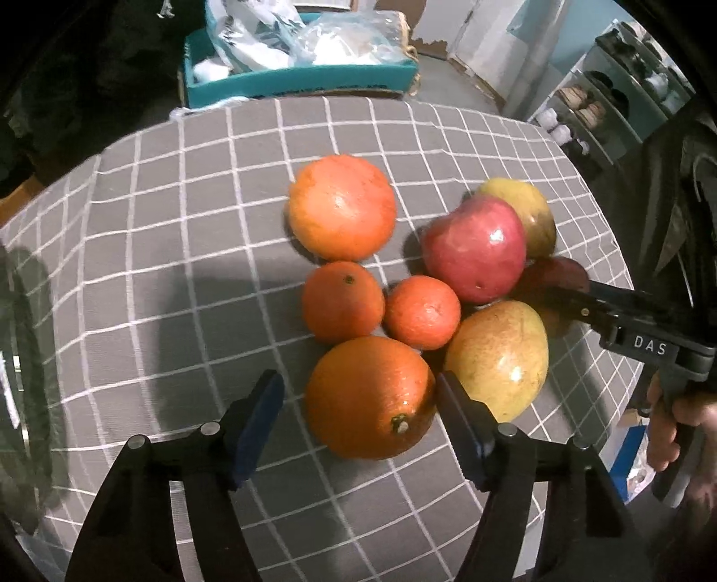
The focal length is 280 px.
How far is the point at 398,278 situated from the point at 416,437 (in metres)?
0.11

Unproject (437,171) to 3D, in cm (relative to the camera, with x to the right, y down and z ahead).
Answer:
(7.5, -12.1, 22.7)

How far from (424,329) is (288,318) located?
7.8 cm

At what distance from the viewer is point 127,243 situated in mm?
130

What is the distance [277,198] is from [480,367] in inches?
6.59

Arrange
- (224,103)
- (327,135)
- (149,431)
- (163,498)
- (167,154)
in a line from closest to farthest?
(163,498), (149,431), (167,154), (327,135), (224,103)

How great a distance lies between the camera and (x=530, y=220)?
0.17 m

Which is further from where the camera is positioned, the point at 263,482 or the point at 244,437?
the point at 263,482

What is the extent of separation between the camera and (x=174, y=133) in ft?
0.50

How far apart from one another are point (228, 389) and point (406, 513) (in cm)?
13.1

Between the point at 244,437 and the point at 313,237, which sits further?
the point at 313,237

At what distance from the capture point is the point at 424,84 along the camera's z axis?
959mm

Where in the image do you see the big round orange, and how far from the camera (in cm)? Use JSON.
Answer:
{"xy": [370, 396], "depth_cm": 10.0}

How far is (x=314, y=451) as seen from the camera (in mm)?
139

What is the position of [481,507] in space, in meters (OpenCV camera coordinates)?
(0.087, 0.143, 0.137)

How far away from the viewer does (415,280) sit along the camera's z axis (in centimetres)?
15.4

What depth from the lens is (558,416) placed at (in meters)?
0.17

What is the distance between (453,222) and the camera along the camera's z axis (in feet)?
0.49
